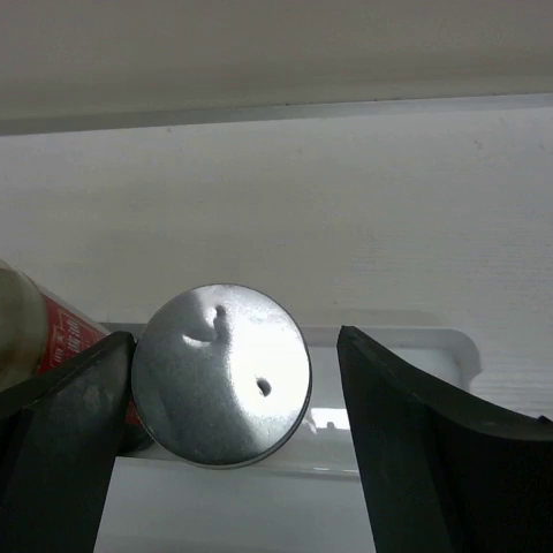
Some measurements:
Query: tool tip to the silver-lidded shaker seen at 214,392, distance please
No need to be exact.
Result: Roughly 3 cm
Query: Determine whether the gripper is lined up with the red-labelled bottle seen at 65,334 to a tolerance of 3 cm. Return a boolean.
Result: False
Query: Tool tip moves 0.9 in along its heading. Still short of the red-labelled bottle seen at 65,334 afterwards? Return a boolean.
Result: False
